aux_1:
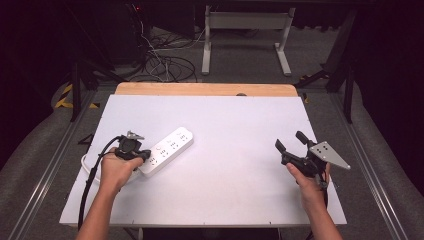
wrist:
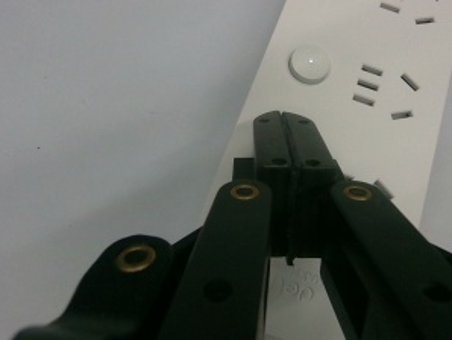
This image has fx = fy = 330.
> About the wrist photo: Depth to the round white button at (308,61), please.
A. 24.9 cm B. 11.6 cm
B.
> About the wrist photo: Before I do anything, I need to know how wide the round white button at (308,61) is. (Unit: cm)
1.5 cm
